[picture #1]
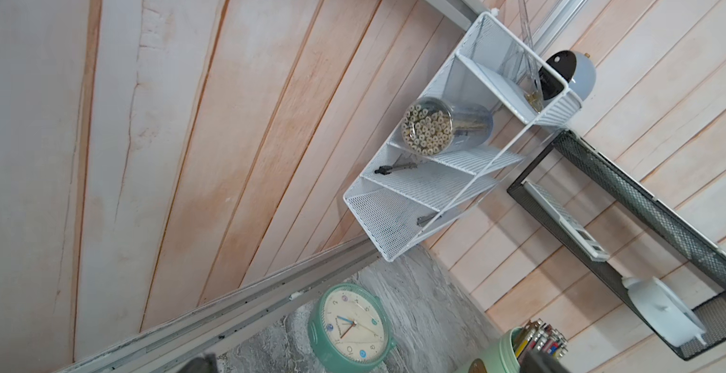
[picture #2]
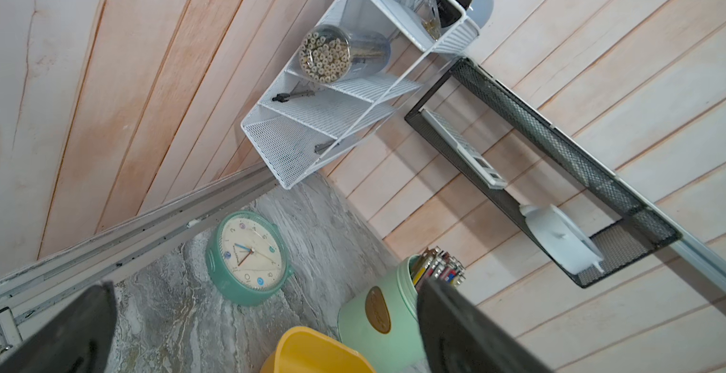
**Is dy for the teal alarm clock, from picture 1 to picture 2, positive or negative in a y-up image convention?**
Positive

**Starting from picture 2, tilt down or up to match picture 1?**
Up

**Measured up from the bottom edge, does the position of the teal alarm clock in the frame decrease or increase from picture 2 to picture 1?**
Decrease

